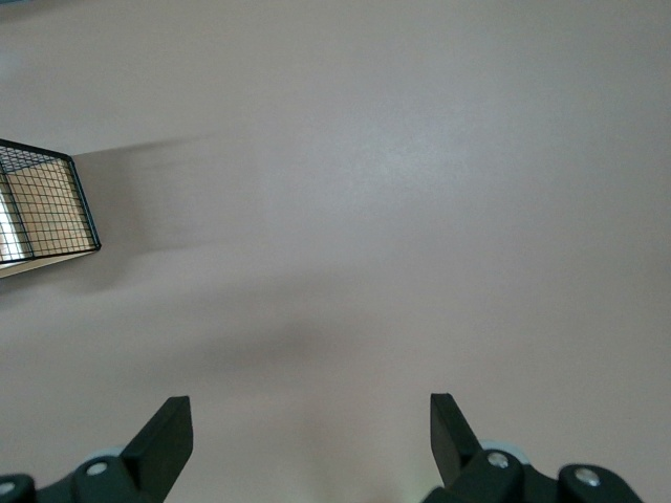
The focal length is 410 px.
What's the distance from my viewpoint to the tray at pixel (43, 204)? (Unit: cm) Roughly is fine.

roughly 57 centimetres

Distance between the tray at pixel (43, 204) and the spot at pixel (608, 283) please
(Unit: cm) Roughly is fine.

roughly 87 centimetres

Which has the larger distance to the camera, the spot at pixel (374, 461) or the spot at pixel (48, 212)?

the spot at pixel (374, 461)

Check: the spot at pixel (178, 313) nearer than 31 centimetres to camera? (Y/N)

N

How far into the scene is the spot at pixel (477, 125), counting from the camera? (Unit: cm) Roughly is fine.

roughly 63 centimetres

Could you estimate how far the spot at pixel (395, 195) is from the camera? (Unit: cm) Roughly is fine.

roughly 64 centimetres

